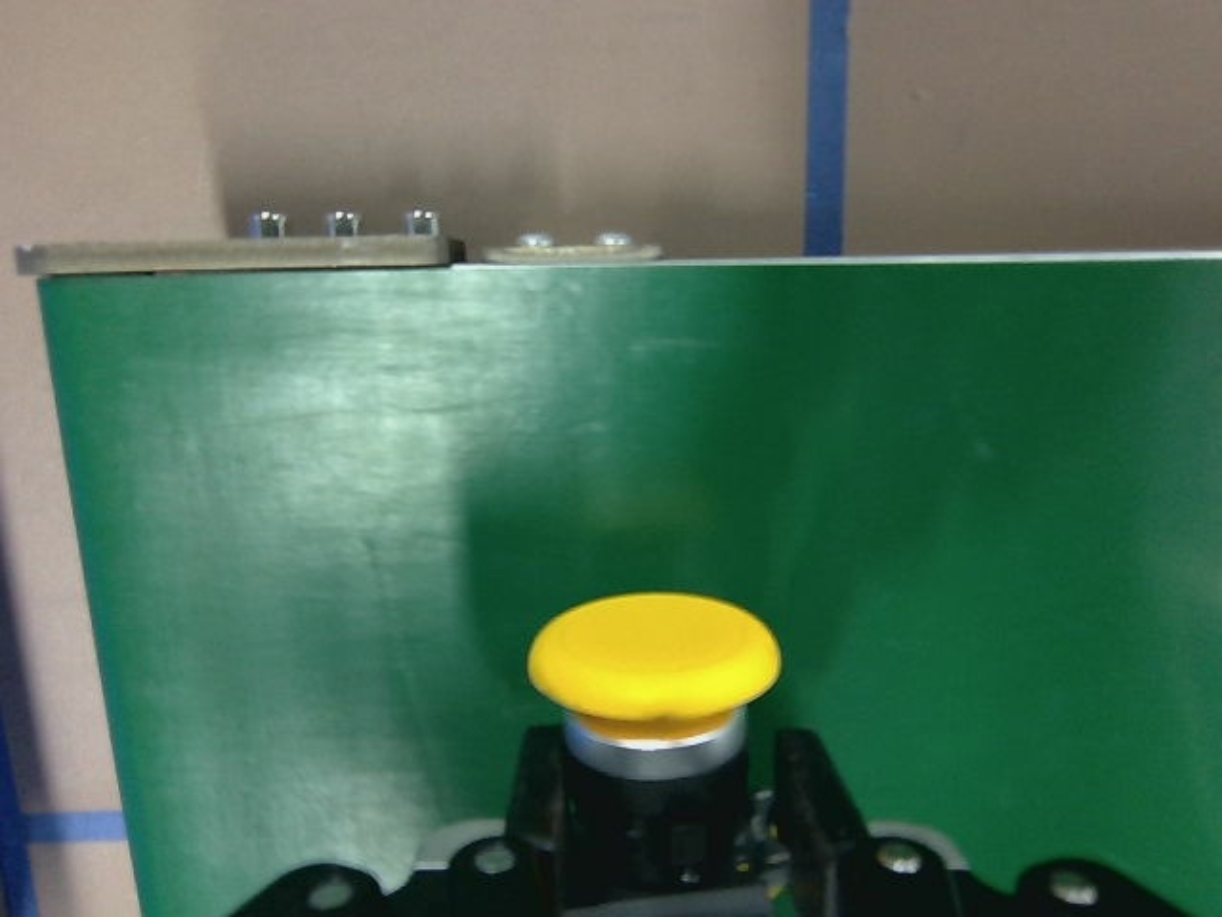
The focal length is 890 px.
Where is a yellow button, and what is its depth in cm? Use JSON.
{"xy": [652, 663], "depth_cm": 13.8}
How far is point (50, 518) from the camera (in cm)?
24.6
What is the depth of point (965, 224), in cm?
23.2
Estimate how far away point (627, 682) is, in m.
0.135
